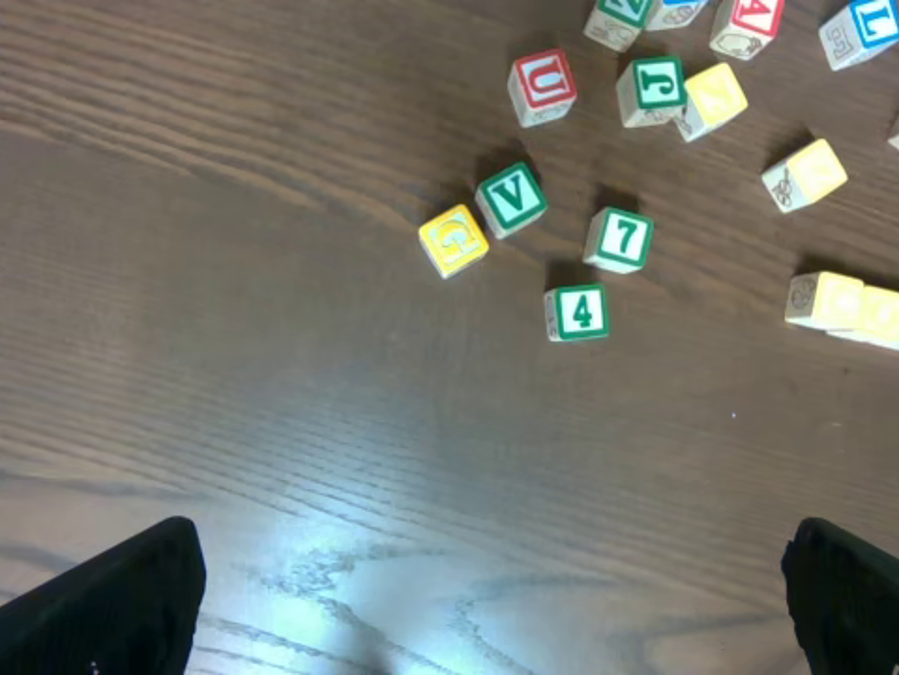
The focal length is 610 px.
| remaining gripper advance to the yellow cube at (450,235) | 261 millimetres. |
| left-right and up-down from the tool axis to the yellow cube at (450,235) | 22 millimetres left; 27 millimetres down. |
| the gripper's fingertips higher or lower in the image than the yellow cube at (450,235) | Lower. |
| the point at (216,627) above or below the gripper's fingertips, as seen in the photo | Below. |
